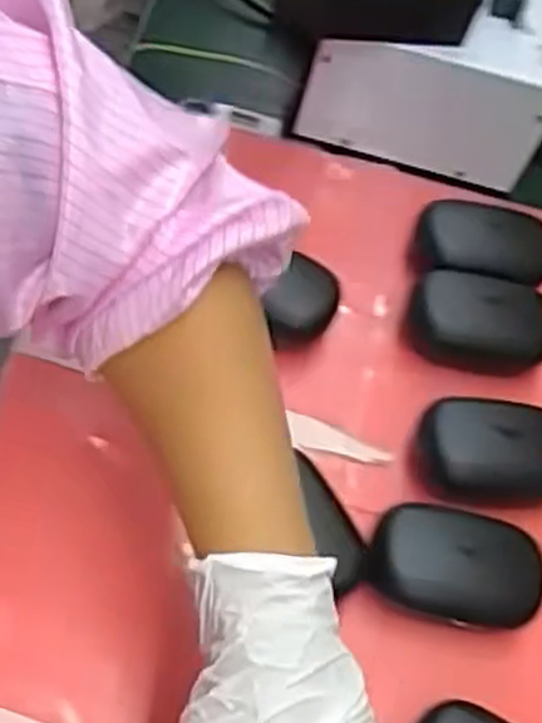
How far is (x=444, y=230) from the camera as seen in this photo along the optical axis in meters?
0.590

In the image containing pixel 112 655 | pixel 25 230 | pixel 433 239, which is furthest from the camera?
pixel 433 239

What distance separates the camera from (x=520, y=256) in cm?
58.0

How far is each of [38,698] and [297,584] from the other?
0.498 feet

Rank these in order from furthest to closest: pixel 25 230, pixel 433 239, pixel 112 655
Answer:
pixel 433 239 > pixel 112 655 > pixel 25 230

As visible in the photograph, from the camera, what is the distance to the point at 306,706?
31.1cm

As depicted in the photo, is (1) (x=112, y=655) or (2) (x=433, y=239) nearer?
(1) (x=112, y=655)

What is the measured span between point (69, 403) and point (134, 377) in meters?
0.154

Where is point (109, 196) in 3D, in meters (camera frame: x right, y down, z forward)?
(-0.058, -0.058, 0.323)

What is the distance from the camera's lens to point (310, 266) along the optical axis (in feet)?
1.744

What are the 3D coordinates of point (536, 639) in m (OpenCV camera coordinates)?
(0.134, 0.142, 0.465)

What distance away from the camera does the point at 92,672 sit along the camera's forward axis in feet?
1.326

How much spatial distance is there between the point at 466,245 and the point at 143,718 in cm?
34.9

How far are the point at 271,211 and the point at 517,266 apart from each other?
0.902 ft

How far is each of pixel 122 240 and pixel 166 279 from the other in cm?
2.1

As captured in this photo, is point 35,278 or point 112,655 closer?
point 35,278

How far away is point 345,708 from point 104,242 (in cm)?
19.0

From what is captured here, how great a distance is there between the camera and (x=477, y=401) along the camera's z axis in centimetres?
51.1

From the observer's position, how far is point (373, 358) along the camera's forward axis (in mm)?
550

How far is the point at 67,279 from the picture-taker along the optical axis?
324 millimetres

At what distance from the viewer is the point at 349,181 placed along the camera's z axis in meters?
0.632

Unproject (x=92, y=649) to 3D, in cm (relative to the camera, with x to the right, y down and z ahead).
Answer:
(-8.5, 13.7, 41.1)
